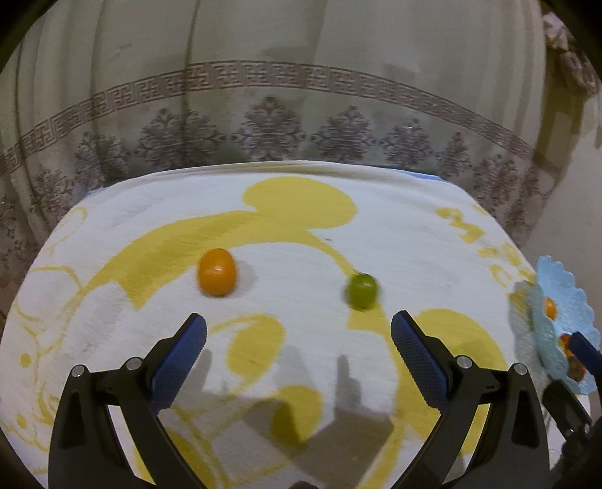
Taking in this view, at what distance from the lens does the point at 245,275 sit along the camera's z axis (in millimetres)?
213

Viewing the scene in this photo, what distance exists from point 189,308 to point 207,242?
0.08 m

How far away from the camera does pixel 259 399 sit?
13.5 cm

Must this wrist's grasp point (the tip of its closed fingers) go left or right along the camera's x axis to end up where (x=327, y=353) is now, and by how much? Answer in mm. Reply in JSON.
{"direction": "right", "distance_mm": 23}

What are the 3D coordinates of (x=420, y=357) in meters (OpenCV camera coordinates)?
(0.049, 0.044, 0.076)

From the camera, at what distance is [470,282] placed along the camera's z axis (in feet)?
0.72

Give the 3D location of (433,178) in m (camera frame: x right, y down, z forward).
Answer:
(0.305, -0.156, 0.440)

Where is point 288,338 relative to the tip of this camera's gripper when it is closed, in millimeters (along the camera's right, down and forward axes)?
(-7, 37, 42)

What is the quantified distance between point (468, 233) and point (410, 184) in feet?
0.44

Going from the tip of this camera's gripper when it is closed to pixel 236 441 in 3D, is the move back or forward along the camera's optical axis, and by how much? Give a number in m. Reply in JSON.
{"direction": "back", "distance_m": 0.022}

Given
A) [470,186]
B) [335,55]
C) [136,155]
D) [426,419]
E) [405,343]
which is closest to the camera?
[405,343]

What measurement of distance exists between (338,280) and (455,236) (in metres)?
0.20

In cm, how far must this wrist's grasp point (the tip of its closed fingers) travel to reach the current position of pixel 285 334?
5.7

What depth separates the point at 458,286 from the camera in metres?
0.22

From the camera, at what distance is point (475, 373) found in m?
0.05

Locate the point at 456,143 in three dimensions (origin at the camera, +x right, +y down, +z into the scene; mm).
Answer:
(407, -268, 445)

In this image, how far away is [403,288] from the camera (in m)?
0.22

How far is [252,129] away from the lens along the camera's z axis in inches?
15.15

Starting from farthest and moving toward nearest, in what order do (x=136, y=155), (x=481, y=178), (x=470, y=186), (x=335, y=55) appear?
(x=470, y=186) → (x=481, y=178) → (x=136, y=155) → (x=335, y=55)

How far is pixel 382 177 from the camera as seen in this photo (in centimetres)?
36.8

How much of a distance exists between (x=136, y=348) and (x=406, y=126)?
57.5cm

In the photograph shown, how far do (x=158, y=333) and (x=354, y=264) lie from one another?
0.645 ft

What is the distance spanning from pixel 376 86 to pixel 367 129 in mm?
95

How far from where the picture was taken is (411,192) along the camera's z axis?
0.34 metres

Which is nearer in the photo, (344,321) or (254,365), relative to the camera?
(254,365)

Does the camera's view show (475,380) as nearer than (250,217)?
Yes

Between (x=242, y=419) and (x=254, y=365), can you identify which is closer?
(x=242, y=419)
